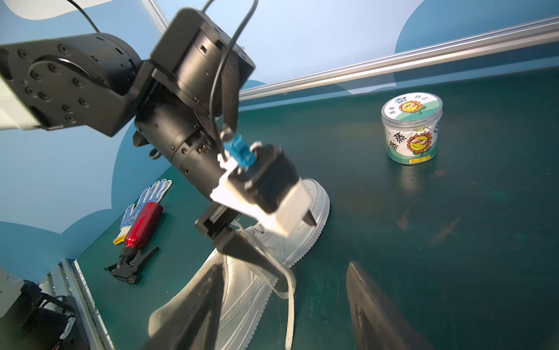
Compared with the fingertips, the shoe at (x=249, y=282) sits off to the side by 38 mm left.
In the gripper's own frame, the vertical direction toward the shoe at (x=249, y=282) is down.
